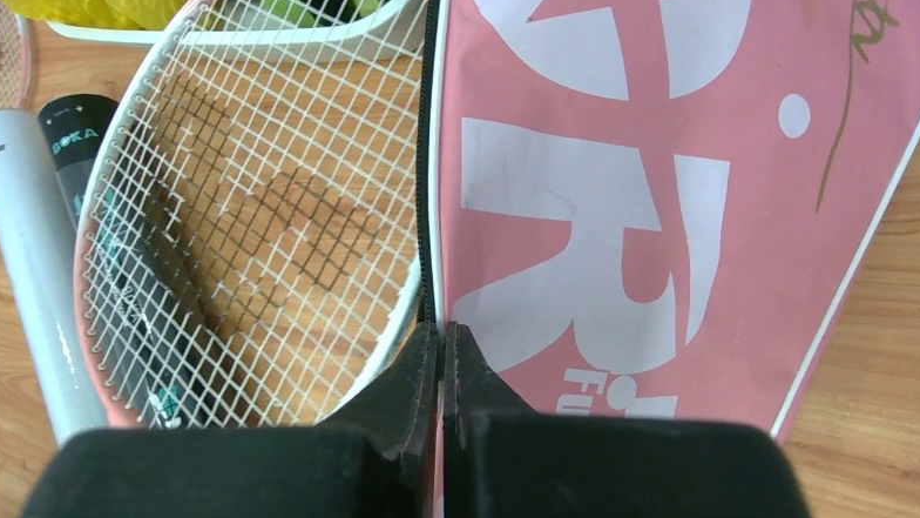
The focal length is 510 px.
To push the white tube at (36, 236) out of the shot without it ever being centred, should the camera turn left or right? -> Right
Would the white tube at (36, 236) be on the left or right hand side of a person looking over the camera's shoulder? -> Left
